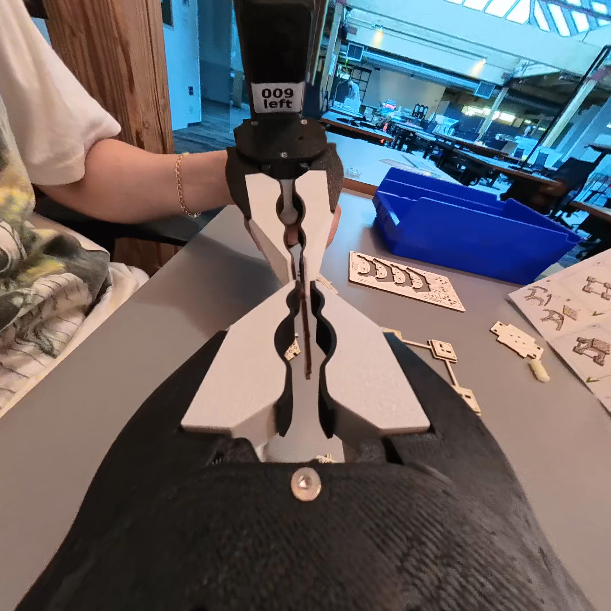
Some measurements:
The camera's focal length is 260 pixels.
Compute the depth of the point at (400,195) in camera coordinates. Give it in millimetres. Around 566 mm.
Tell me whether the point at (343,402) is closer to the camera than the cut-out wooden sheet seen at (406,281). yes
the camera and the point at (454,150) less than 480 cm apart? yes
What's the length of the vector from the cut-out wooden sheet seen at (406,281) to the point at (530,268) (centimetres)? Straight line: 24.7 cm.
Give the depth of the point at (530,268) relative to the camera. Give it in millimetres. The camera is 445 mm from the point at (530,268).
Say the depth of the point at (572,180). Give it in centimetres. It's 295.3 cm away.
